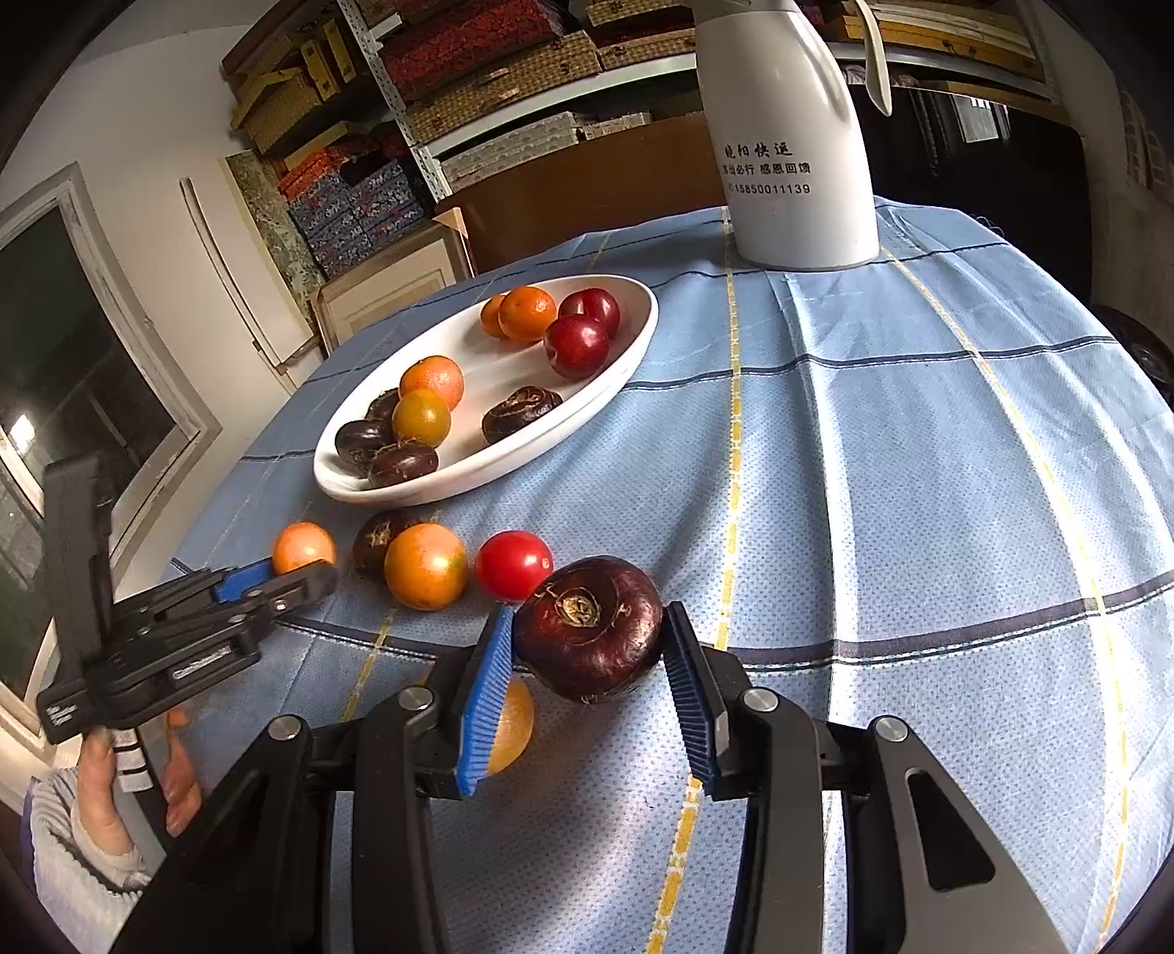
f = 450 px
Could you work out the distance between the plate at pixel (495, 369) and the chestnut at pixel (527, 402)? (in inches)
4.8 in
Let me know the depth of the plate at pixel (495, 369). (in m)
0.329 m
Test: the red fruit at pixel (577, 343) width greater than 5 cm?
no
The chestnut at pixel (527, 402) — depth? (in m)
0.225 m
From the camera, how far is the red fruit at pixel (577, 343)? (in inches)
9.8 in
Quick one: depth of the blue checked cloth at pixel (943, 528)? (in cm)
13.2 cm
